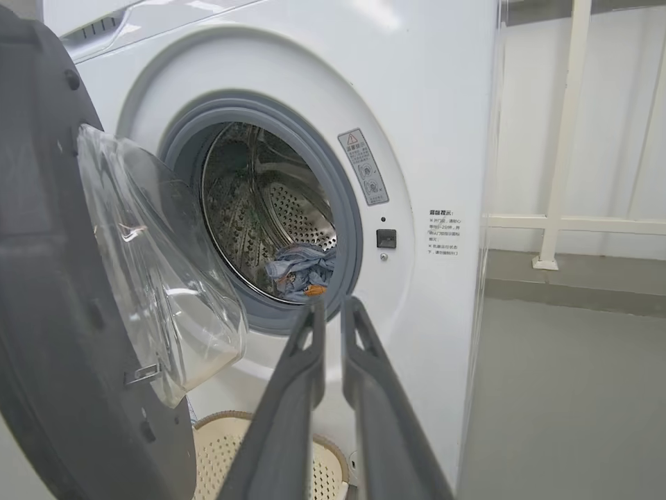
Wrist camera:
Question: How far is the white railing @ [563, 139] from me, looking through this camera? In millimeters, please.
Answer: It's about 924 mm away.

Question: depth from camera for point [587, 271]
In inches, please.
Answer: Roughly 41.5 in from the viewpoint.

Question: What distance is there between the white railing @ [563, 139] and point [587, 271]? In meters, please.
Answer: Around 0.420 m, point to point.

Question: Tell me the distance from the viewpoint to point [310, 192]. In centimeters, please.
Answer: About 73.5 cm.

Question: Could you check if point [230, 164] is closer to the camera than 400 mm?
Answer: Nope

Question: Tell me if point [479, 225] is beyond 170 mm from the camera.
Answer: Yep

